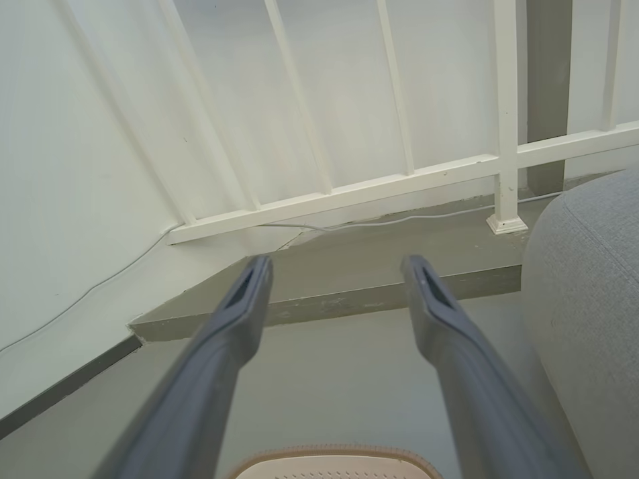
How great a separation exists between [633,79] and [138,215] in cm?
110.2

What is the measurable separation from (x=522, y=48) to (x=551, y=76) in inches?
3.78

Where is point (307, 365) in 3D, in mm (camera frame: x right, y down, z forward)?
(-25, 260, 677)

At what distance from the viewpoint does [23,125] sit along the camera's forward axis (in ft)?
2.149

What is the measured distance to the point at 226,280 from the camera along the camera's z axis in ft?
3.056

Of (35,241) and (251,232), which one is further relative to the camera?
(251,232)

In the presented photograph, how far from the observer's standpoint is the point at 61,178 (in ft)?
2.349

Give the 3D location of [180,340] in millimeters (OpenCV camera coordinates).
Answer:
(-369, 268, 877)

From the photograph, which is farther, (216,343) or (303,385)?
(303,385)

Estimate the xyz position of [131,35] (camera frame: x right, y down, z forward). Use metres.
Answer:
(-0.419, -0.455, 0.719)

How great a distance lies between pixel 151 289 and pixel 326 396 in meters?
0.570

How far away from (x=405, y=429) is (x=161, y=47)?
3.057ft

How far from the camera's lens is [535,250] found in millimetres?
412

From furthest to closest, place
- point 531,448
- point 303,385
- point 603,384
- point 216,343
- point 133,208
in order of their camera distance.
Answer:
point 133,208 > point 303,385 > point 603,384 > point 216,343 > point 531,448

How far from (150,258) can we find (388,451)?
2.447 ft

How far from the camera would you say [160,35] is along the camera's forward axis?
2.459ft

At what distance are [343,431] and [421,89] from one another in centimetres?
79.0

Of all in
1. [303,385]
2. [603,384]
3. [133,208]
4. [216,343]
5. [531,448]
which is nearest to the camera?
[531,448]

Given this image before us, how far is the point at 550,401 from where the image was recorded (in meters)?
0.472

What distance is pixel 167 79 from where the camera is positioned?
78.4cm

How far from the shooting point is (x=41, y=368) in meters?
0.784

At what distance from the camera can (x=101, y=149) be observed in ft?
2.443

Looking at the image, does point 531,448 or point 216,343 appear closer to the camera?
point 531,448
